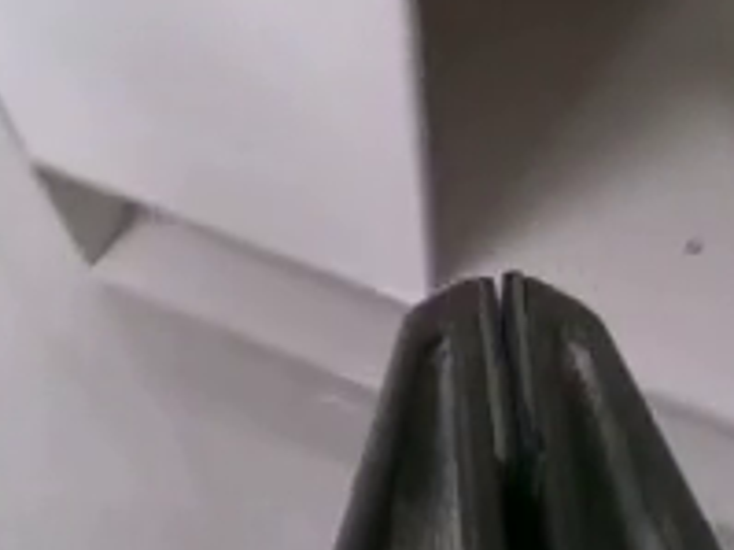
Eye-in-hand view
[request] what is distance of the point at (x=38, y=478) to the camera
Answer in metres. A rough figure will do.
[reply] Estimated at 0.87 m.
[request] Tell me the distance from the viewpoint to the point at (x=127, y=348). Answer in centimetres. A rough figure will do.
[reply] 91 cm or so.
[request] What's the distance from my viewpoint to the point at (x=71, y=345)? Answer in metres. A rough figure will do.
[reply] Its depth is about 0.92 m.
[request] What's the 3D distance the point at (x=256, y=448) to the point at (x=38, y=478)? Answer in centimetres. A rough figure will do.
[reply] roughly 16 cm
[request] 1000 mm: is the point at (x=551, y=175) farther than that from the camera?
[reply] no
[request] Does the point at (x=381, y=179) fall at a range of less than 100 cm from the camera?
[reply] yes
